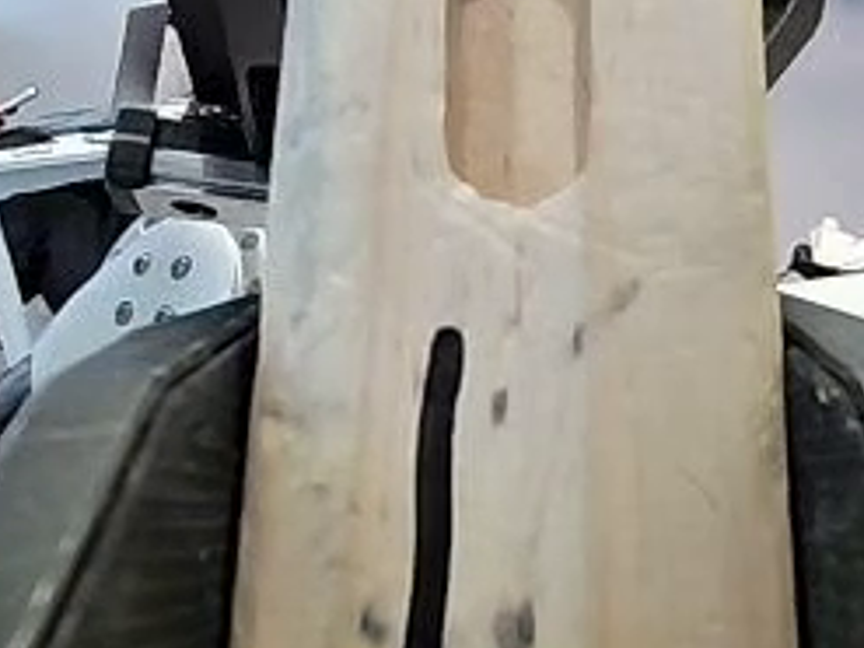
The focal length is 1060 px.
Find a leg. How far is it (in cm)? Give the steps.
Position in the image: (515, 425)
Edges: (271, 210), (771, 210)
Apparent size = 771 - 271 = 500 px
Physical size: about 4.0 cm
Depth = focal length * physical size / apparent size = 1060 * 4.0 / 500 = 8.5 cm
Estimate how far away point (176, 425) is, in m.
0.072
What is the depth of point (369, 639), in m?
0.076
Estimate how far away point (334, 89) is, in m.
0.088
